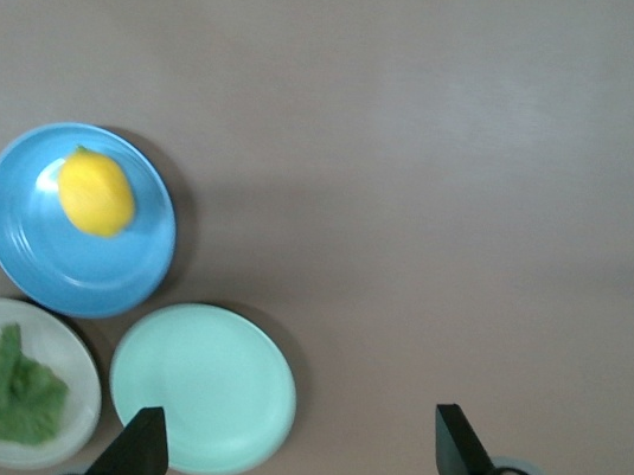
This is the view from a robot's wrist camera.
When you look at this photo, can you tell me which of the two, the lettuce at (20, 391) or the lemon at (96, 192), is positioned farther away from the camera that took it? My answer is the lettuce.
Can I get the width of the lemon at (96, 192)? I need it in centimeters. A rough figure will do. Somewhere near 6 centimeters.
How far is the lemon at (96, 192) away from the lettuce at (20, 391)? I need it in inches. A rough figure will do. They're about 10 inches apart.
